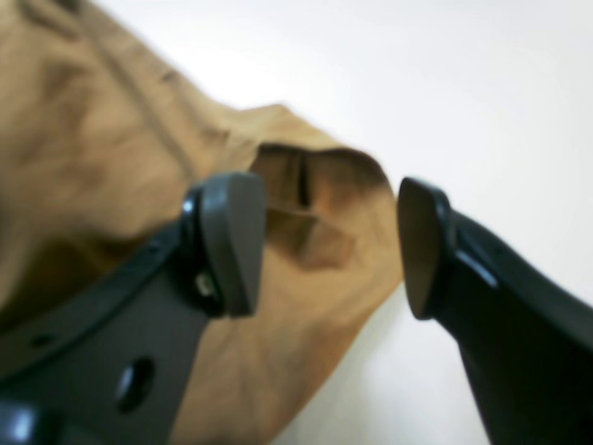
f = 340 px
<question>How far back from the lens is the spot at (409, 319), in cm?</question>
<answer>18 cm.</answer>
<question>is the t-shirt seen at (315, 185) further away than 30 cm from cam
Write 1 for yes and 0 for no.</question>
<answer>0</answer>
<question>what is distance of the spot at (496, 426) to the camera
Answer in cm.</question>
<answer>Approximately 7 cm.</answer>
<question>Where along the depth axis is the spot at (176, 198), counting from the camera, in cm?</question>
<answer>About 19 cm from the camera.</answer>
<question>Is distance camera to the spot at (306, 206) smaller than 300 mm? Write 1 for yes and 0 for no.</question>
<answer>1</answer>
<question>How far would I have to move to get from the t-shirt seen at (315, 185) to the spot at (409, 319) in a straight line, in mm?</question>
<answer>That's roughly 90 mm.</answer>
